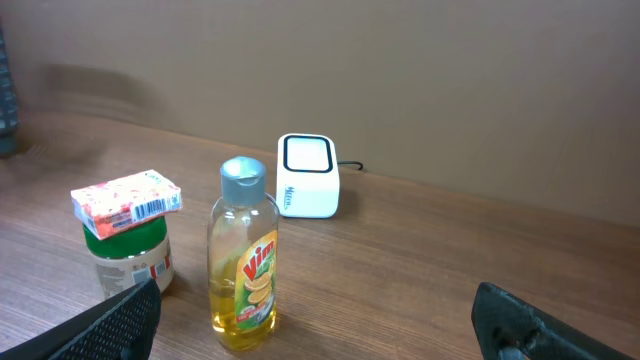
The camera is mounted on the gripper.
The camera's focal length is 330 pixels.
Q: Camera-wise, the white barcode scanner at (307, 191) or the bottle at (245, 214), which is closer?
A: the bottle
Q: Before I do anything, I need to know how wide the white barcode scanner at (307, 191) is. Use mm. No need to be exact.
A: approx. 87 mm
